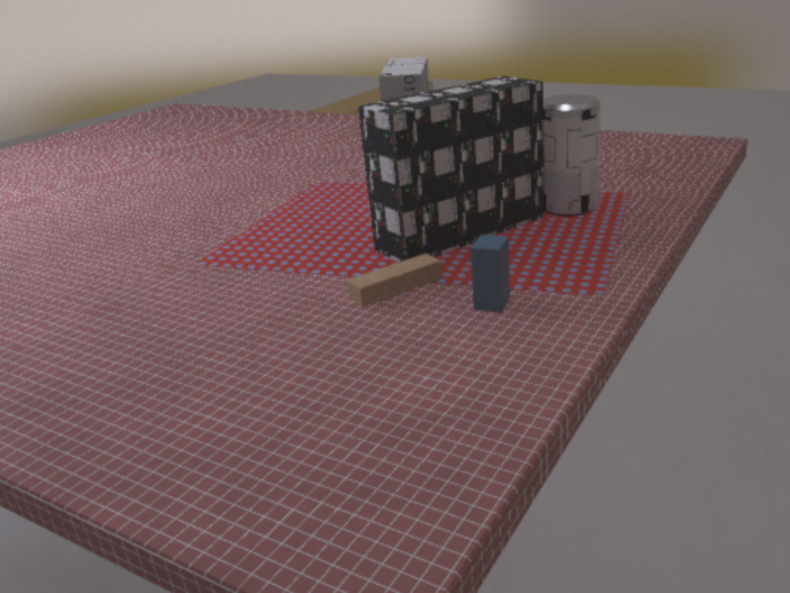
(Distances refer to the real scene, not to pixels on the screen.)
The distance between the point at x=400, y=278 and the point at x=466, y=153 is 14.8 cm.
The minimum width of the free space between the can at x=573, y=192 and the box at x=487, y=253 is 20.1 cm.
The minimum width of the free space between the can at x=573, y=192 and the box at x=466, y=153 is 0.7 cm.
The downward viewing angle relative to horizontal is 26°.
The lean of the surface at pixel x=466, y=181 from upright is 0°.
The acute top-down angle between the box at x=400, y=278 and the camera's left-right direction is 32°.
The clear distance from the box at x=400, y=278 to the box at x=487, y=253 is 5.3 cm.
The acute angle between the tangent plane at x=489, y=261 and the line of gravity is 0°.
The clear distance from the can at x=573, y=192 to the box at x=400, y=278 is 18.6 cm.
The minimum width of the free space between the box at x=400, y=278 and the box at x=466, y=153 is 2.1 cm.
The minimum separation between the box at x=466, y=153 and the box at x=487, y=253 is 9.8 cm.
